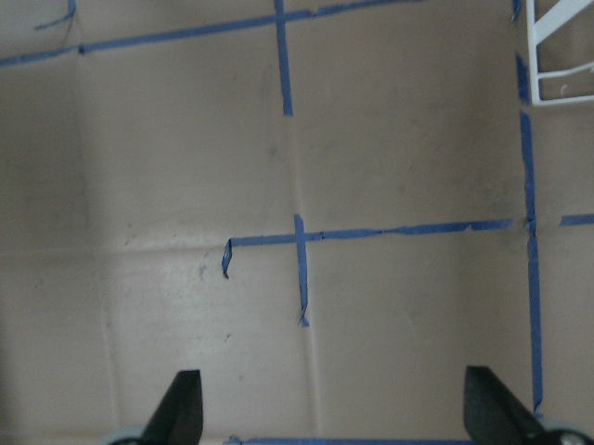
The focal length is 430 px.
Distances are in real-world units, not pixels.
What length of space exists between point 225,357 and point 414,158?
0.31 meters

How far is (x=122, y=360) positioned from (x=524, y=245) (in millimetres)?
478

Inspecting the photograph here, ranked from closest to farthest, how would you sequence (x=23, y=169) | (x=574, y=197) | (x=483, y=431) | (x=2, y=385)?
(x=483, y=431)
(x=574, y=197)
(x=23, y=169)
(x=2, y=385)

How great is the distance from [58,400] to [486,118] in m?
0.61

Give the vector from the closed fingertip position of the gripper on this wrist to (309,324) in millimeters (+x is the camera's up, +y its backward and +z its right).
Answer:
(-57, -327, 0)

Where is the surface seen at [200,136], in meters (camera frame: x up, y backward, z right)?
(0.097, -0.487, -0.112)

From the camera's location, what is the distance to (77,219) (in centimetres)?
51.9

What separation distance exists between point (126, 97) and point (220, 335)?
295mm

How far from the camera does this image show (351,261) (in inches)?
18.65

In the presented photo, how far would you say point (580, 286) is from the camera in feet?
1.44

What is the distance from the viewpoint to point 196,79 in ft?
1.58

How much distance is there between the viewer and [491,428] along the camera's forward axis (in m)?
0.12

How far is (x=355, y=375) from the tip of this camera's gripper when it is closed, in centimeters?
34.8

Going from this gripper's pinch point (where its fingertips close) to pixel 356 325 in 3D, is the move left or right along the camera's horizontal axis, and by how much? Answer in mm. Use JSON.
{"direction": "right", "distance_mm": 52}

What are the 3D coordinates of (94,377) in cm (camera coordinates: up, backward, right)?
(-19.4, -53.6, -25.5)

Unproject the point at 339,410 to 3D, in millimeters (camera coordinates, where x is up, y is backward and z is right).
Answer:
(-214, -491, 46)

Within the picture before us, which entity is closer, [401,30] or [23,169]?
[401,30]

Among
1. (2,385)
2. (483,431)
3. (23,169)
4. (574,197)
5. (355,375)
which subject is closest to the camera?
(483,431)

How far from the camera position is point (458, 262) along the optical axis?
1.497ft

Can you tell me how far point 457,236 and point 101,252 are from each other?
0.41 meters

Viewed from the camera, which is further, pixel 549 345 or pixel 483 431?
pixel 549 345

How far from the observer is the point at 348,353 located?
0.48 metres

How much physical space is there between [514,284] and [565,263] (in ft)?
0.17

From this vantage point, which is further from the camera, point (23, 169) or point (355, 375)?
point (23, 169)

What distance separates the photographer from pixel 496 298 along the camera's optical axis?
0.45 m

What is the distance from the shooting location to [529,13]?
0.41 m

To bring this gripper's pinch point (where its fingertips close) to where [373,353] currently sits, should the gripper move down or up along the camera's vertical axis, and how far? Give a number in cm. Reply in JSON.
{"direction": "down", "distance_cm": 8.8}
